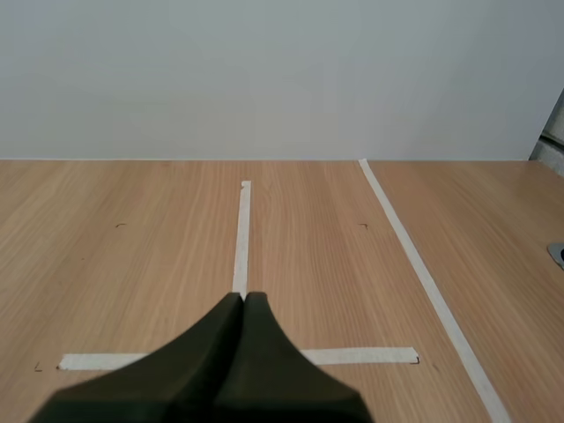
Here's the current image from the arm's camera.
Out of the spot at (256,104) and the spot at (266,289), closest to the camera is the spot at (266,289).
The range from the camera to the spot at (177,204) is 39.0 cm.
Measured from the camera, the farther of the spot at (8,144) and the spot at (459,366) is the spot at (8,144).
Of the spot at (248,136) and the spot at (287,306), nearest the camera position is the spot at (287,306).
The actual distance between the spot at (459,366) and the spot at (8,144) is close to 57.5 cm.
